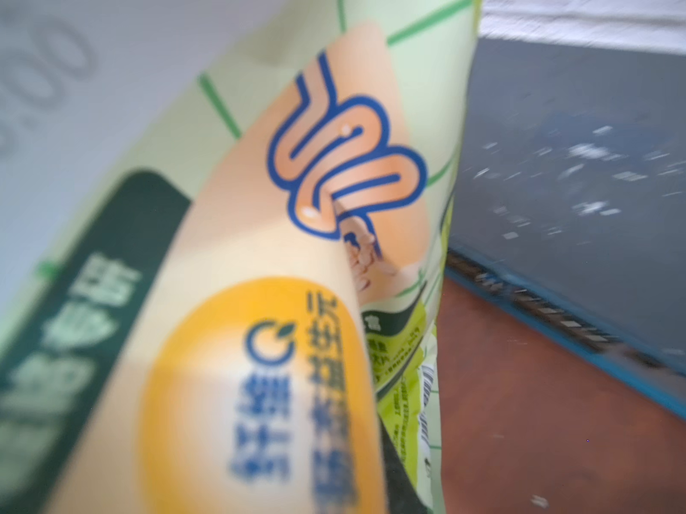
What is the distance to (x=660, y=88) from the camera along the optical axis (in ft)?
0.868

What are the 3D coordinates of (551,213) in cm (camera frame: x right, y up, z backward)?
(16.0, 3.2, -22.6)

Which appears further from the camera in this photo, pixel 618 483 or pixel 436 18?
pixel 618 483

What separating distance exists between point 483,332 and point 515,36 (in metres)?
0.459

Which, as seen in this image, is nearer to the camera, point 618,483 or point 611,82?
point 618,483

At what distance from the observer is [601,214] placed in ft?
0.711

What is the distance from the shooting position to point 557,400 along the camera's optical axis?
20.0cm

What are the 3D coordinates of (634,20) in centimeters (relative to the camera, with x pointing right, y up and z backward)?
(35.4, 26.8, -35.7)

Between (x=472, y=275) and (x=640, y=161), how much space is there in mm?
152

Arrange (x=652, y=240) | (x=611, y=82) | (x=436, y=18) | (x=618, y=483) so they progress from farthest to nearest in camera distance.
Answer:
(x=611, y=82), (x=652, y=240), (x=618, y=483), (x=436, y=18)

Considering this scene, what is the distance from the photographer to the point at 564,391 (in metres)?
0.201

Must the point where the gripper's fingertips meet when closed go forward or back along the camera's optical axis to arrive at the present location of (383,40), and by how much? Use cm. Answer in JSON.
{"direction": "back", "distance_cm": 4.1}

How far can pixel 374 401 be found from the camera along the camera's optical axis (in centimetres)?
6.4

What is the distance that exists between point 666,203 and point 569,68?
177 mm

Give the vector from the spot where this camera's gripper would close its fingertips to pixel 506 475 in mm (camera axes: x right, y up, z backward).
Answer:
(100, -77, -90)

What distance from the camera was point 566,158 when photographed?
0.820 feet

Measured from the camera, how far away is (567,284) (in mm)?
197

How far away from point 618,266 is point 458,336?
0.363 ft

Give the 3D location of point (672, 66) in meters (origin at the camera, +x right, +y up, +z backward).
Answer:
(0.305, 0.165, -0.274)

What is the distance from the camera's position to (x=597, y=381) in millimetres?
200

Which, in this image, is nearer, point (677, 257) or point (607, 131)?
point (677, 257)

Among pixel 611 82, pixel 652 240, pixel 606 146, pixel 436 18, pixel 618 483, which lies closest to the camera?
pixel 436 18

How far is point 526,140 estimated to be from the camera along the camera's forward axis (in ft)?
0.887

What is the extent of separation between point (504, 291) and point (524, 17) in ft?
1.418

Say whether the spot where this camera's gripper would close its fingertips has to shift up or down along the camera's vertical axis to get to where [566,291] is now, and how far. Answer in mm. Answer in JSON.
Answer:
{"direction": "up", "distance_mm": 28}

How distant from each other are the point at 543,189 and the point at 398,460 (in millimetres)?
249

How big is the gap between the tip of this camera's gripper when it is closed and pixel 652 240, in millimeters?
237
